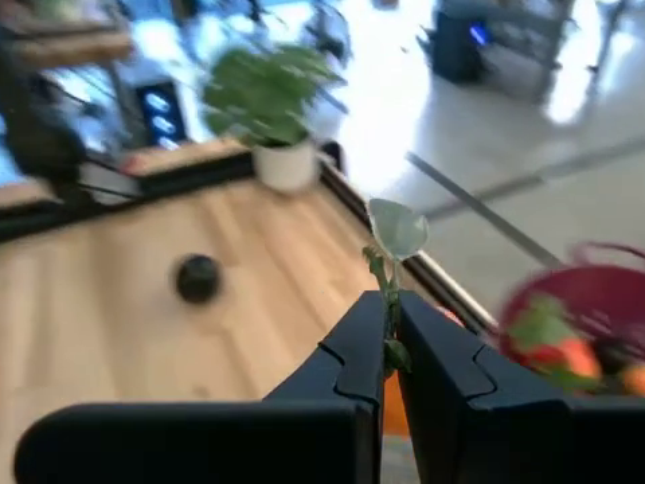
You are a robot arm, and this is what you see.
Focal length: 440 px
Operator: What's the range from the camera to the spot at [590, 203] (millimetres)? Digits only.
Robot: 2111
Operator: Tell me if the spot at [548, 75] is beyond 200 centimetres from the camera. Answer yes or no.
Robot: yes
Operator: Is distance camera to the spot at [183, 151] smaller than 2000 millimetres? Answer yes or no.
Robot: yes
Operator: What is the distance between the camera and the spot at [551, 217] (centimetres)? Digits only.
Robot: 204.7
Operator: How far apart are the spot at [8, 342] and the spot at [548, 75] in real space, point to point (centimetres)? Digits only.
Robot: 336.6
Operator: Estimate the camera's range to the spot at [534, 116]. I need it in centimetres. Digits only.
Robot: 291.1
